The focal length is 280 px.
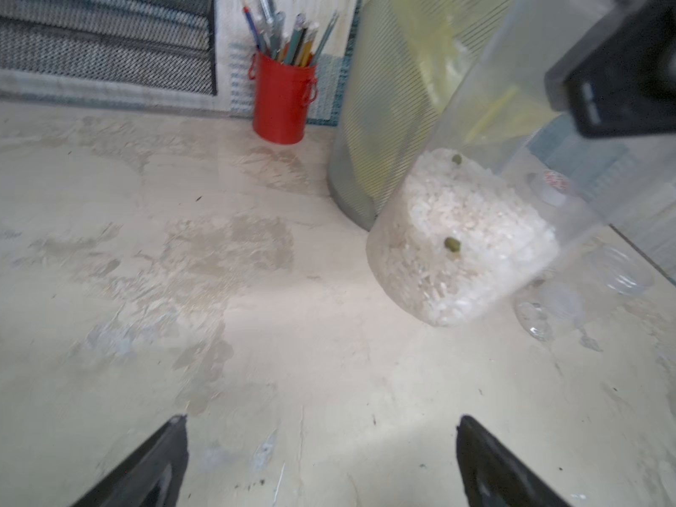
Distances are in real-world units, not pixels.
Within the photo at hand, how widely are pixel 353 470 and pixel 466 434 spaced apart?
174 mm

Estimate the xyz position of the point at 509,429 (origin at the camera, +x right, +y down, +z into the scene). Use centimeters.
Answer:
(16.1, 15.6, 28.0)

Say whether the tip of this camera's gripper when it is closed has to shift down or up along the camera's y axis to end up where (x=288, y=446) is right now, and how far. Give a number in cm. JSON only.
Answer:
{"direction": "down", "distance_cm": 9.2}

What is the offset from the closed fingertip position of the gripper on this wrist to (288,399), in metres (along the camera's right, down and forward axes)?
(-0.038, 0.067, 0.143)

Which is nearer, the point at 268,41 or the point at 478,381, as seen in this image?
the point at 478,381

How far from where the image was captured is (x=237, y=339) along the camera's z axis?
0.834ft

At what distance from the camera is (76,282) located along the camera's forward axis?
0.241m

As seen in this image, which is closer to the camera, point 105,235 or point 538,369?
point 105,235

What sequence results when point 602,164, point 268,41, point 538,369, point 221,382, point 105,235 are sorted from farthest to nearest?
point 268,41, point 538,369, point 105,235, point 221,382, point 602,164

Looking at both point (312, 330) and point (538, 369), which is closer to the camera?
point (312, 330)

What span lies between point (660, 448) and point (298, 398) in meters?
0.389

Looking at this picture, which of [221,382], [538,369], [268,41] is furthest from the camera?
[268,41]

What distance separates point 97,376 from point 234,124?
344 millimetres

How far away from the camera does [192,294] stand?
10.41 inches

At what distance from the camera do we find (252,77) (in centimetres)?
43.4

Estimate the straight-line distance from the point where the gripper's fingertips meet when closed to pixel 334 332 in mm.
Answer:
189

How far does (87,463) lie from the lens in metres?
0.185

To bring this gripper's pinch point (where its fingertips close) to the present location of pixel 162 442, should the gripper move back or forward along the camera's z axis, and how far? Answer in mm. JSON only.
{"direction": "back", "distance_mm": 20}

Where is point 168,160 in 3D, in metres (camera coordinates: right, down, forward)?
(-0.214, -0.110, 0.346)

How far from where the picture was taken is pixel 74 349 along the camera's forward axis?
0.216 metres

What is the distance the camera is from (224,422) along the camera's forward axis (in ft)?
0.719

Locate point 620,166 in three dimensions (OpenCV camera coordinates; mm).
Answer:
(79, -23, 83)

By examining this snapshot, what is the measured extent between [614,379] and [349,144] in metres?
0.412

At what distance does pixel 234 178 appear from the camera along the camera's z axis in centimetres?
36.0

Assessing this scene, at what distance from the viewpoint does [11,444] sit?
17.9 cm

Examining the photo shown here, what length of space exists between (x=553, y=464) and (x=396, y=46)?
0.382 meters

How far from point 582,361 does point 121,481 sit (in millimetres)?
454
